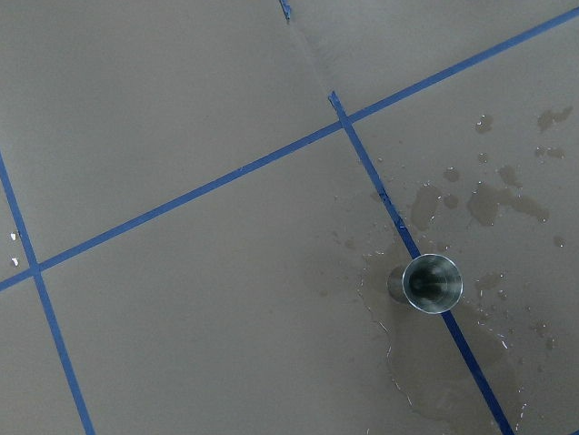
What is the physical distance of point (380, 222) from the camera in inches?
18.44

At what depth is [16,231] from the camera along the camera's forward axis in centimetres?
50.5

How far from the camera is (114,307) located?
48.0cm

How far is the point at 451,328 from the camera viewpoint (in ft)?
1.454

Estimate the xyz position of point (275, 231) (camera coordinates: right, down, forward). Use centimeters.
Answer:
(-1.5, 1.6, 47.7)

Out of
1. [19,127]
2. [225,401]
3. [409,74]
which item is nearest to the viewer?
[225,401]

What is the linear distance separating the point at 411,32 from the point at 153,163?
344mm

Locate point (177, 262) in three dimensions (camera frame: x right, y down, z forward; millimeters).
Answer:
(-127, 51, 481)

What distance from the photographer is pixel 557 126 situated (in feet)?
1.537

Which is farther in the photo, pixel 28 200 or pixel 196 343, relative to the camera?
pixel 28 200

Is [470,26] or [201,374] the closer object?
[201,374]

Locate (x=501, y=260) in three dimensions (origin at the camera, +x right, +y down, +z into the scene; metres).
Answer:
(0.226, 0.046, 0.450)

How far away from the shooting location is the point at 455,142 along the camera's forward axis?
47.6 centimetres

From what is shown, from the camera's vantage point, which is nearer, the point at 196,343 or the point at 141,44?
the point at 196,343

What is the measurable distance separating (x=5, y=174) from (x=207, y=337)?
322 mm

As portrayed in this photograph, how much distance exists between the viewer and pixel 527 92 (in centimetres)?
47.8

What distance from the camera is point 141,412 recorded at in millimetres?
457

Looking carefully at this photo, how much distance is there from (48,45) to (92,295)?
1.072ft

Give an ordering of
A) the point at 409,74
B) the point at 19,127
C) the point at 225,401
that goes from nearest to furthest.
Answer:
the point at 225,401
the point at 409,74
the point at 19,127

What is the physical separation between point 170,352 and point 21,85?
387 millimetres

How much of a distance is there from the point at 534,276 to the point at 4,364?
596mm

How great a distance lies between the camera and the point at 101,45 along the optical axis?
0.536 metres

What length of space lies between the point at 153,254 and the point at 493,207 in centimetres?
38.3
